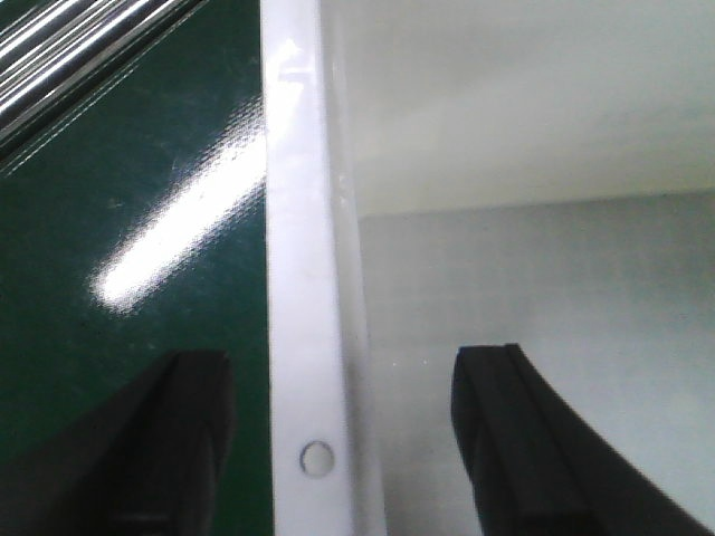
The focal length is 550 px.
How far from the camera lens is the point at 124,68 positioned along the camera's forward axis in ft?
1.31

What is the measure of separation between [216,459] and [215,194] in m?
0.28

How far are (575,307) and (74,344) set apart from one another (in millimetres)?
300

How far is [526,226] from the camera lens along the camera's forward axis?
0.34 meters

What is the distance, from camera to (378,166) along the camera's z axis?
278 millimetres

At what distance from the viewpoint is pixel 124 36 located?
410 millimetres

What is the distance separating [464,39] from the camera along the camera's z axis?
7.54 inches

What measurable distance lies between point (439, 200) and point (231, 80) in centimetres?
17.4

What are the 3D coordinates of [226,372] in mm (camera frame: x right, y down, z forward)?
(-22, 25, 106)

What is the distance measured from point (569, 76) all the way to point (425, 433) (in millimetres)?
199

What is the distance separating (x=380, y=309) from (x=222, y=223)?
0.12 meters

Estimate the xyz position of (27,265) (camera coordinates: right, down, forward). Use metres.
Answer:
(-0.198, 0.013, 0.352)

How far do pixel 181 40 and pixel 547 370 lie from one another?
0.33m

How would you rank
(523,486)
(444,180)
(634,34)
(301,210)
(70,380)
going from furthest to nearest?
(70,380)
(444,180)
(634,34)
(301,210)
(523,486)

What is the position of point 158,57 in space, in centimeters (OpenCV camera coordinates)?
(-13.1, -13.4, 39.9)

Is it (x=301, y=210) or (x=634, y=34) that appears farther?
(x=634, y=34)

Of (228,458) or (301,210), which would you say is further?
(228,458)

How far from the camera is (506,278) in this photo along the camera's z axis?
33.3 cm

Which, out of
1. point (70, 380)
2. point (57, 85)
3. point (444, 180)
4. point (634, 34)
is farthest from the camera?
point (57, 85)

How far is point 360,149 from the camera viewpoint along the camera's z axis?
0.26 meters

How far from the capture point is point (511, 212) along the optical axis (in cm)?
34.5

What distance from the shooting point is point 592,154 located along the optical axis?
0.929 ft

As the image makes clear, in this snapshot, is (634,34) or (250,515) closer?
(634,34)
